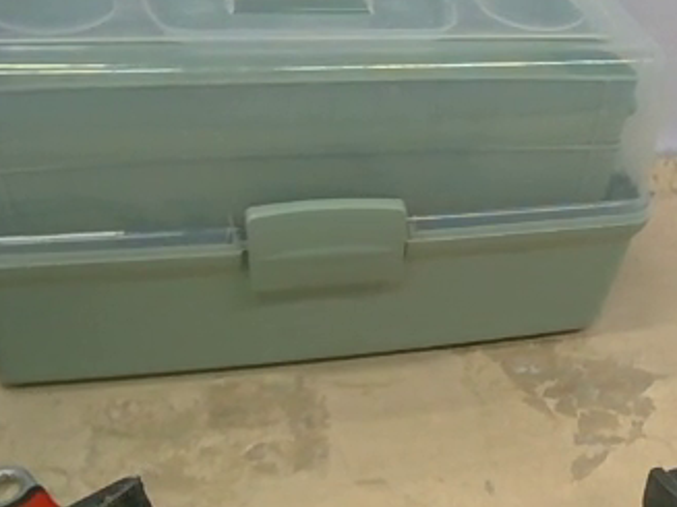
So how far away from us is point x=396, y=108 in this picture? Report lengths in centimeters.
49.9 cm
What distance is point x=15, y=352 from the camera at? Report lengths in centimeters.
55.4 cm
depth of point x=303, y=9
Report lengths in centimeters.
53.0 cm
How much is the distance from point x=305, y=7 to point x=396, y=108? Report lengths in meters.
0.084 m
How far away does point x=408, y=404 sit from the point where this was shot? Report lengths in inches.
22.5 in
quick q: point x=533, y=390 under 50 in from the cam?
Yes
